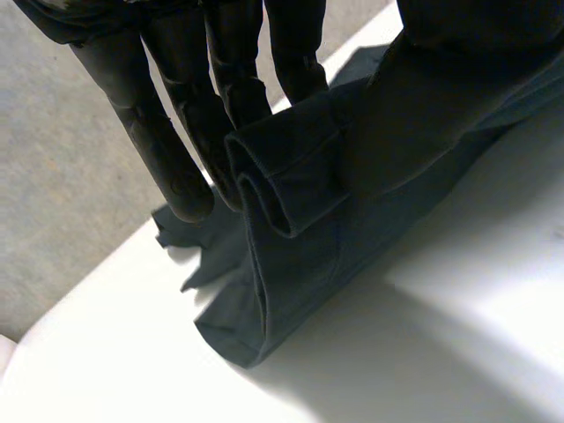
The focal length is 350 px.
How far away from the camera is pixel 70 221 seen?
2.179 feet

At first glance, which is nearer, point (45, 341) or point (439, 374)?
point (439, 374)

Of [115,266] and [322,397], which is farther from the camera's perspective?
[115,266]

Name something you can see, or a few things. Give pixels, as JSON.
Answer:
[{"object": "curled hem", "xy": [282, 176]}]

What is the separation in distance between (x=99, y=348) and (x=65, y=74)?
47.9cm

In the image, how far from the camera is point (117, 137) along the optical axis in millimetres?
667

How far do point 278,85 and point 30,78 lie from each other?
46.9 cm

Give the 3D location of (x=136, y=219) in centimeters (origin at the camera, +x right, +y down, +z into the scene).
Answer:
(-30.4, 1.1, 71.4)

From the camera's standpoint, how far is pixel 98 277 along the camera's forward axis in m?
0.644

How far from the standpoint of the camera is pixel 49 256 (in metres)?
0.663

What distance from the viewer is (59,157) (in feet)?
2.079

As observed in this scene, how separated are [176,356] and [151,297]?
137 mm

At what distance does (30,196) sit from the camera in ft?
2.059

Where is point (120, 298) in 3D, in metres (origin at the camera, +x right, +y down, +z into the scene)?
(-0.243, 0.125, 0.514)

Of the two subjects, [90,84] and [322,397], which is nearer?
[322,397]

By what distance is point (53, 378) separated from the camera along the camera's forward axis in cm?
45.7

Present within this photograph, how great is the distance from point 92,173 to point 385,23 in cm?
69.0

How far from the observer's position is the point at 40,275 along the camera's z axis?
66.3 centimetres
